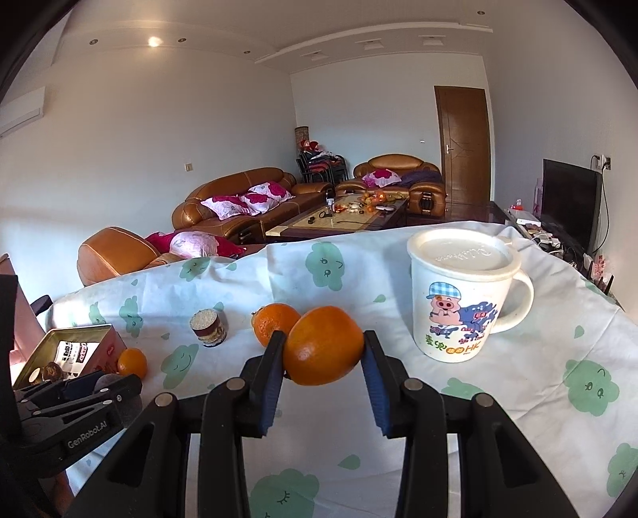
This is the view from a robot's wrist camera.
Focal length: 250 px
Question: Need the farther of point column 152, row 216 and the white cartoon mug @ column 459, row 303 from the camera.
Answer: Point column 152, row 216.

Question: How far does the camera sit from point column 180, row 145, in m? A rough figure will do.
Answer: ~2.22 m.

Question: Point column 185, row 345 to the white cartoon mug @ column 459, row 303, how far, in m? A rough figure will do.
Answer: ~0.28 m.

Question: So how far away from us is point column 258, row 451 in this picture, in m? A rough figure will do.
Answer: ~0.14 m.

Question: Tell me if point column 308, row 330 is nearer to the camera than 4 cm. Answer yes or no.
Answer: No.

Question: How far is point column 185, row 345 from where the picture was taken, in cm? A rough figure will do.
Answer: ~25 cm.

